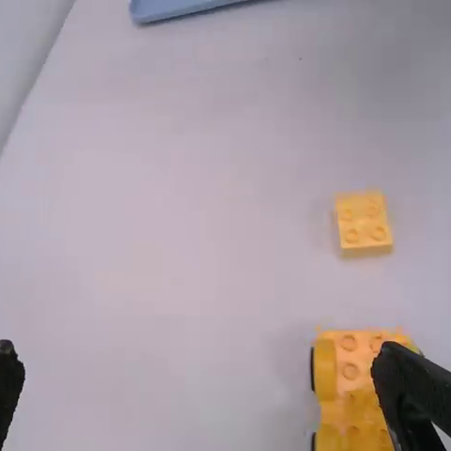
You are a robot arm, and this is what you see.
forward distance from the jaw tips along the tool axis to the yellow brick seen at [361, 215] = 6.2 inches.
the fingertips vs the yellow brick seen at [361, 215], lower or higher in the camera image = Lower.
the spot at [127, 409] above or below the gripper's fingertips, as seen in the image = Below.
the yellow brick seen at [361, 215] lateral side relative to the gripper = Right.
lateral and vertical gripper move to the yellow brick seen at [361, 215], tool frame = Right 4.5 inches / down 1.1 inches.
